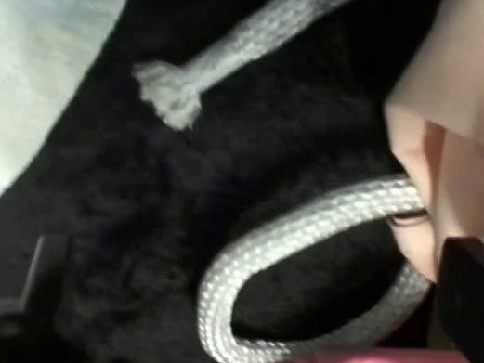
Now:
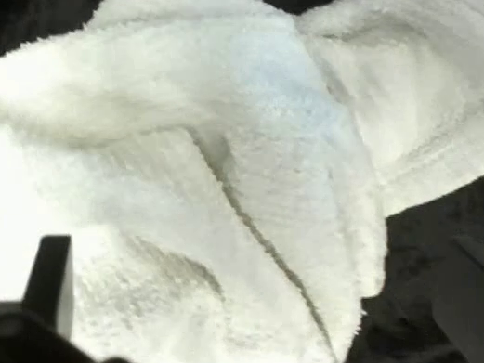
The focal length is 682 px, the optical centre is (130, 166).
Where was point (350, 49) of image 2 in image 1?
out of view
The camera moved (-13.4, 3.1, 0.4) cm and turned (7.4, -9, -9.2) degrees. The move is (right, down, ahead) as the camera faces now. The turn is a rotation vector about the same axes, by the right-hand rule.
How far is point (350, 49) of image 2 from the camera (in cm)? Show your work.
Match in image 1: out of view, so can't triangulate
Depth ≈ 22.6 cm
